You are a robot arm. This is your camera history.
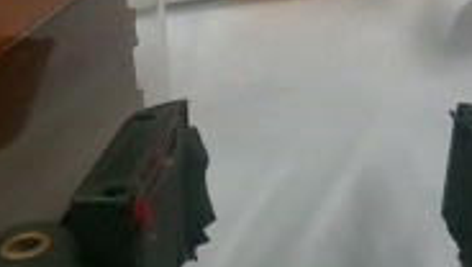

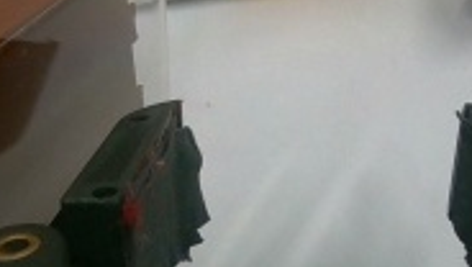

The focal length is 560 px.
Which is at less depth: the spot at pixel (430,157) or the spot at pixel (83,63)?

spot at pixel (83,63)

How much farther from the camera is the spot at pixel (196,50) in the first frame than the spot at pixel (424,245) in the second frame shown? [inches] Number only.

1.8

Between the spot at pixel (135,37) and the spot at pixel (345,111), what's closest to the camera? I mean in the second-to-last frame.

spot at pixel (135,37)

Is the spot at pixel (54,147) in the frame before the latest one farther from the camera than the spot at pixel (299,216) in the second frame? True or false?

false

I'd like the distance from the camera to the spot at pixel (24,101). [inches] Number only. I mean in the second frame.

3.3

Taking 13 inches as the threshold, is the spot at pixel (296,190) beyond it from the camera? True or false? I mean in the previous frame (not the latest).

false

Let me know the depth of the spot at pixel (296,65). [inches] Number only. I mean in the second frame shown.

7.0

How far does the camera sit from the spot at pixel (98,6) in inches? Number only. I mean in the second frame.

3.8

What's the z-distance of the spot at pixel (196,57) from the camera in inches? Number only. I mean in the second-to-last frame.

7.1

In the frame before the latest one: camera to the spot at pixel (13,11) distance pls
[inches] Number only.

3.6

